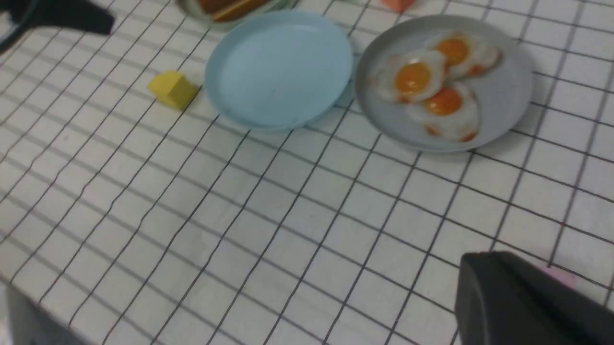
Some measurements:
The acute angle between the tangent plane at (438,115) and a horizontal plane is 9 deg.
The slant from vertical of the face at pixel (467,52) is 83 deg.
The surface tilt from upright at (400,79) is 68 deg.
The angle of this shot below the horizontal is 60 deg.
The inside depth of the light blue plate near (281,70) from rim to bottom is 0.6 inches.
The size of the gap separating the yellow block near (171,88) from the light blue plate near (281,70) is 0.6 inches.
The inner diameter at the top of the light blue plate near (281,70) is 6.5 inches.
